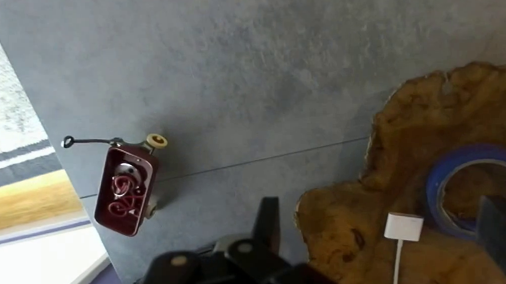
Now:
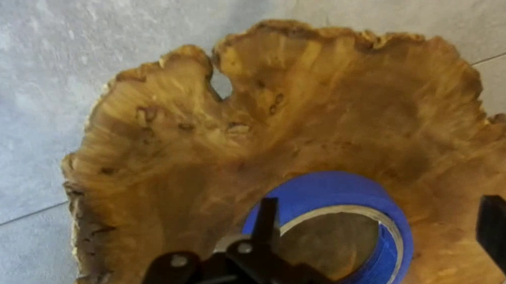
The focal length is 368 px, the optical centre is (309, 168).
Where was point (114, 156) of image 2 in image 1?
[393, 115]
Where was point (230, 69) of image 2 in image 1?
[453, 81]
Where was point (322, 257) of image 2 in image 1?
[474, 199]
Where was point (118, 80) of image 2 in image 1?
[407, 82]
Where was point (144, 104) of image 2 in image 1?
[413, 94]
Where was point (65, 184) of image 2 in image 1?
[372, 124]
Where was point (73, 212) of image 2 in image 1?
[372, 137]
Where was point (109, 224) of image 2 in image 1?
[382, 146]
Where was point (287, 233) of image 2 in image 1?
[455, 179]
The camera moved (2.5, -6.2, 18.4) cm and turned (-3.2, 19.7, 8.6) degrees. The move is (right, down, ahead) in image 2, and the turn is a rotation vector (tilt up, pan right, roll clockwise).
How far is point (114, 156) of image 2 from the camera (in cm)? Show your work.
Same point in image 1: (393, 115)
Lens distortion: small
Without the rotation = (393, 115) rotated by (3.2, -19.7, -8.6) degrees = (255, 92)
Parallax in x = 255 - 114 = 141 px
Pixels from centre = 255 - 309 = -54 px
Depth = (focal length * move right - pixels from centre * move ahead) / parallax = (368 * 2.5 - (-54) * 18.4) / 141 = (920 - (-993.6)) / 141 = 1913.6 / 141 = 13.6 cm
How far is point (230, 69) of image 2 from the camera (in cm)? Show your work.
Same point in image 1: (453, 81)
Lens distortion: small
Without the rotation = (453, 81) rotated by (3.2, -19.7, -8.6) degrees = (306, 55)
Parallax in x = 306 - 230 = 76 px
Pixels from centre = 306 - 309 = -3 px
Depth = (focal length * move right - pixels from centre * move ahead) / parallax = (368 * 2.5 - (-3) * 18.4) / 76 = (920 - (-55.2)) / 76 = 975.2 / 76 = 12.8 cm
